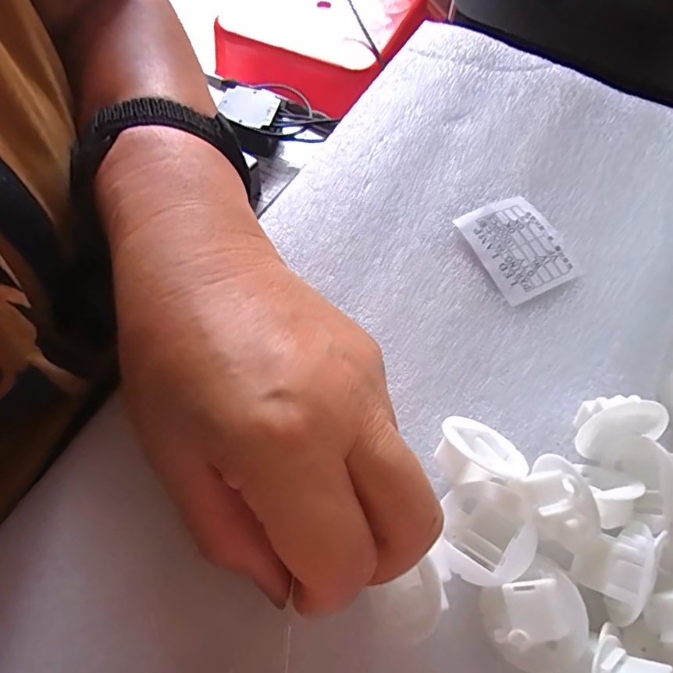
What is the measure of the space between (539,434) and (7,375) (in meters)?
0.19

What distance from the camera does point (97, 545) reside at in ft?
0.57

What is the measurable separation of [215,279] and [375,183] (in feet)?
0.45

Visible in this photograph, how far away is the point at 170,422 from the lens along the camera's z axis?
13.8 cm

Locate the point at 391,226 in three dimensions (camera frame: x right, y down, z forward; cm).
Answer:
(2.7, -5.4, 24.7)

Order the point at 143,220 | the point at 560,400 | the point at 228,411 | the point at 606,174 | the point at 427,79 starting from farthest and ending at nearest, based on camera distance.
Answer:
the point at 427,79 → the point at 606,174 → the point at 560,400 → the point at 143,220 → the point at 228,411

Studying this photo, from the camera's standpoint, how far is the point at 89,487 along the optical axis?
0.583 ft

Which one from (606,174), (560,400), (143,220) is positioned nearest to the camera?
(143,220)

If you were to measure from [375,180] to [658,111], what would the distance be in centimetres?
17.4

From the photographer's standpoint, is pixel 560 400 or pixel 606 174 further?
pixel 606 174

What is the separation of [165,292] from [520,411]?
0.15 metres

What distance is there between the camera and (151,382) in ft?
0.46

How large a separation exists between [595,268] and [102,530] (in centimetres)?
23.7

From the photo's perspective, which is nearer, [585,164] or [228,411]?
[228,411]

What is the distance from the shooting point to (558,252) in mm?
240

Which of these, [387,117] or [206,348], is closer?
[206,348]

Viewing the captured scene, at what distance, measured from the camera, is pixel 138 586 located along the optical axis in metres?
0.17

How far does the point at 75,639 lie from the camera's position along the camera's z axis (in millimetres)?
165

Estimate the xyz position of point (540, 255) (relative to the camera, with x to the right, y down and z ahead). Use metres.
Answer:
(0.097, -0.038, 0.239)

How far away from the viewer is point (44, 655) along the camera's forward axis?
0.537ft

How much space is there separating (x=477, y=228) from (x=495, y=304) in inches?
1.57

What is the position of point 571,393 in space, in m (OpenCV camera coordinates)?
(0.099, 0.024, 0.211)

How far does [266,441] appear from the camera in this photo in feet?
0.40
